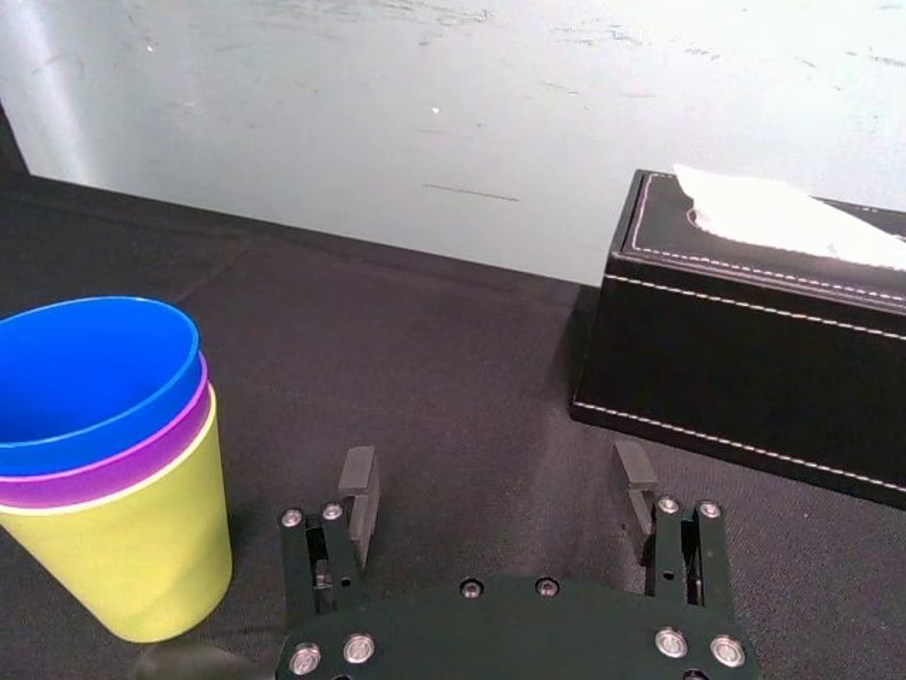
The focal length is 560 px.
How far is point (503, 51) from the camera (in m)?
0.57
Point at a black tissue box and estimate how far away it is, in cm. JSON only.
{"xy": [750, 354], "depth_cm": 23.4}
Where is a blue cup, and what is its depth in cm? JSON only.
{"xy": [99, 371], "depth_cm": 17.8}
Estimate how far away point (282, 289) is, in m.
0.38
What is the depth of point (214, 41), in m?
0.68
